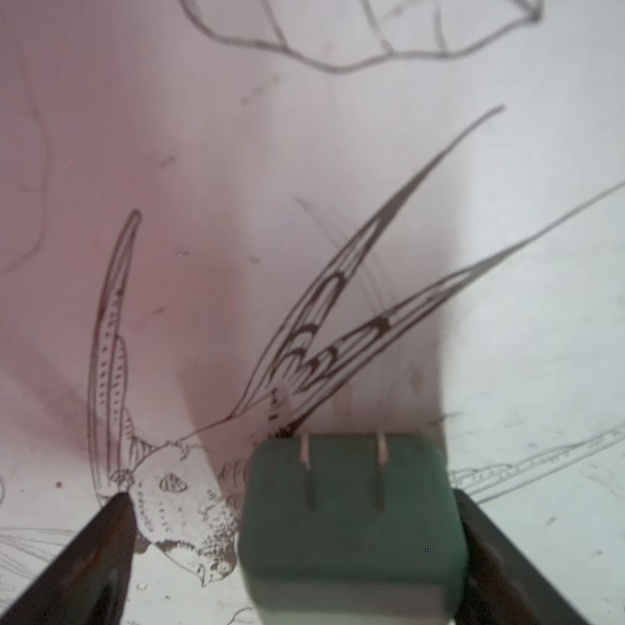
Could you estimate how far the green plug adapter is from the fingertips of the gripper? (in millimetres) 23
